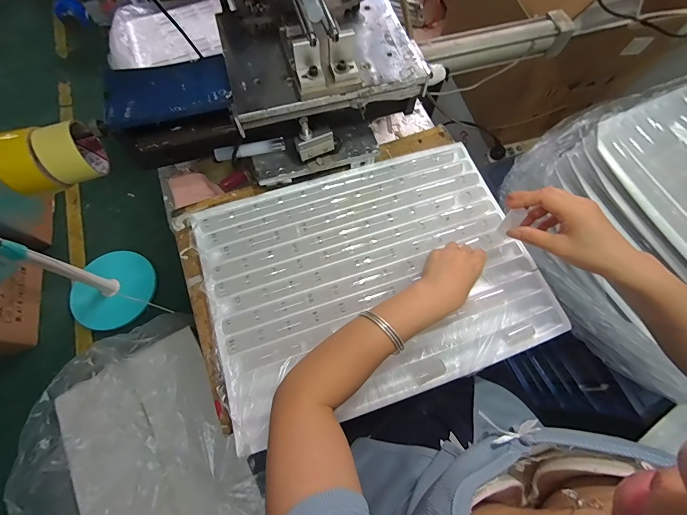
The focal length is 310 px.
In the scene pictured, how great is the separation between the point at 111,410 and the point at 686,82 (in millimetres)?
1255

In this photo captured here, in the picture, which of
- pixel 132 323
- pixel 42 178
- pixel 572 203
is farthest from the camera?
pixel 132 323

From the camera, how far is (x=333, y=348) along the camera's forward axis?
317mm

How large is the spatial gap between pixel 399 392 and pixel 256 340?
0.643ft

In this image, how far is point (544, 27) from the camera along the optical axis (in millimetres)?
502

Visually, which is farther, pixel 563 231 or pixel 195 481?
pixel 195 481

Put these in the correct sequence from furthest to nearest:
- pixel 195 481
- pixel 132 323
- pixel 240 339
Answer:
pixel 132 323, pixel 195 481, pixel 240 339

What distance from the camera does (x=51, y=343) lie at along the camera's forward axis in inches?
41.17

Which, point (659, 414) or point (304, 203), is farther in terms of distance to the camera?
point (659, 414)

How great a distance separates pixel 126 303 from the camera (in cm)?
111.1

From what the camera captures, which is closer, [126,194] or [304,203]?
[304,203]

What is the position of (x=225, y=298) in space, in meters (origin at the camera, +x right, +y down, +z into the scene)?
(-0.163, 0.057, 0.433)

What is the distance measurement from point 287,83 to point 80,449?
818 mm

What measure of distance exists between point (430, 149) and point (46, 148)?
22.59 inches

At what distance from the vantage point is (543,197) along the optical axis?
1.081 ft

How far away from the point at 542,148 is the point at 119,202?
4.607 feet

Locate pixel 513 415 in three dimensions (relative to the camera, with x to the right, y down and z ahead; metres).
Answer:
(0.236, 0.220, 0.435)

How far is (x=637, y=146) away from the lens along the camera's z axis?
0.49 meters

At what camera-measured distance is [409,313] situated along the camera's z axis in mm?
332

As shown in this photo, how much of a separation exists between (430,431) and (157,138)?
1.768 feet

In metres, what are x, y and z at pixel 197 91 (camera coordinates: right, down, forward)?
(-0.195, -0.221, 0.417)

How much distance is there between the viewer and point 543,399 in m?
0.90

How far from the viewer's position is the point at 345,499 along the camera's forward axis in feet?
0.67
